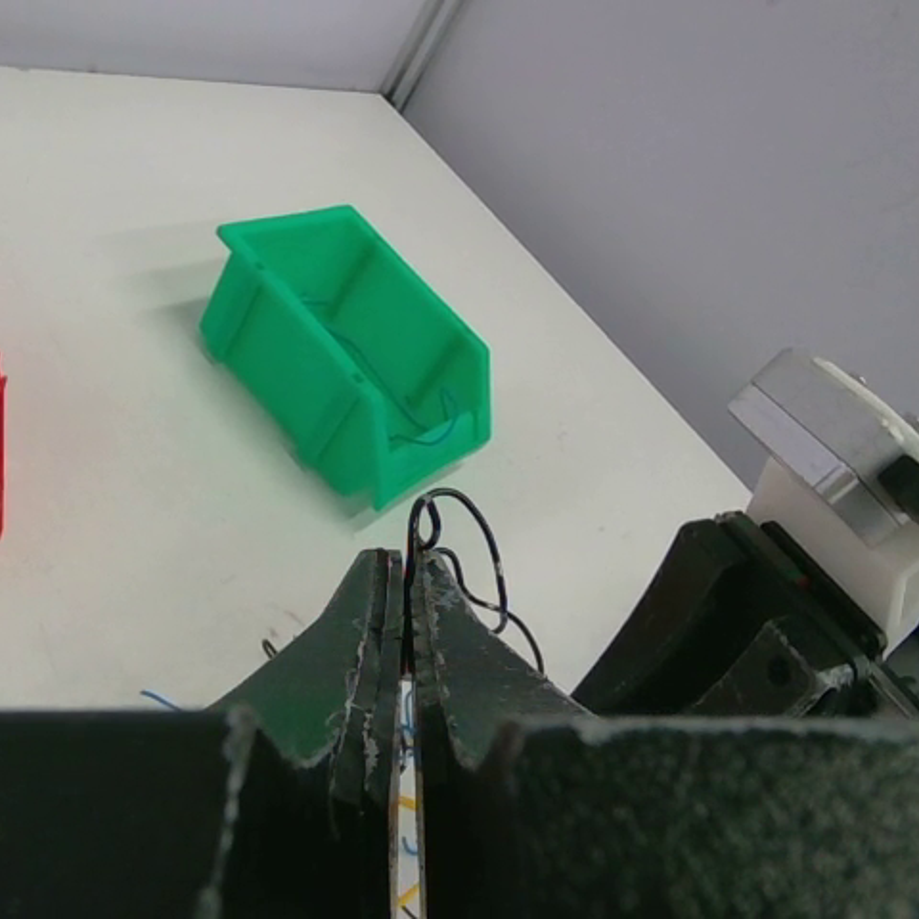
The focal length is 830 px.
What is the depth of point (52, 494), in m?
0.407
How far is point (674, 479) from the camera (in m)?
0.700
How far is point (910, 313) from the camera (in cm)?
68.7
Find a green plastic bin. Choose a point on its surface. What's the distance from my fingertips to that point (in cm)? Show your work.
Where the fingertips would meet: at (407, 572), depth ≈ 14.9 cm
Green plastic bin: at (403, 383), depth ≈ 57.2 cm
Forward = object depth − fingertip depth = 57.2 − 14.9 = 42.3 cm
Right of the fingertips ≈ -0.8 cm
Down from the fingertips ≈ -7.7 cm
Straight-line distance = √(forward² + right² + down²) = √(42.3² + (-0.8)² + (-7.7)²) = 43.0 cm
